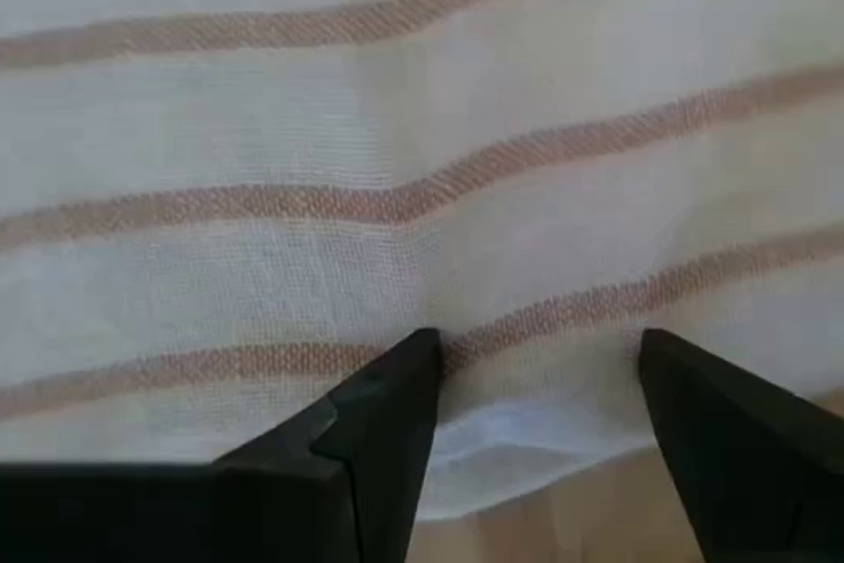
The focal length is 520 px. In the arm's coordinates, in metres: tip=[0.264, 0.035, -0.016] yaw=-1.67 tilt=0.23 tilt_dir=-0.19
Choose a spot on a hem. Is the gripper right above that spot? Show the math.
Hem: pixel (511, 443)
Spot straight below the gripper: (543, 362)
Offset right in the image ≈ -0.006 m
Offset up in the image ≈ -0.017 m
Image right, in the arm's axes = (cos(yaw), sin(yaw)) = (cos(-1.67), sin(-1.67)) = (-0.099, -0.995)
Image up, in the arm's axes = (-sin(yaw), cos(yaw)) = (0.995, -0.099)
Move = offset right × image right + offset up × image up = -0.006 × (-0.099, -0.995) + (-0.017) × (0.995, -0.099) = (-0.016, 0.008) m
Goal = tip + move = (0.264, 0.035) + (-0.016, 0.008) = (0.248, 0.043) m
Distance to move = √((-0.016)² + 0.008²) = 0.018 m
Lined up (within 0.02 m)? 0.018 < 0.02, so yes
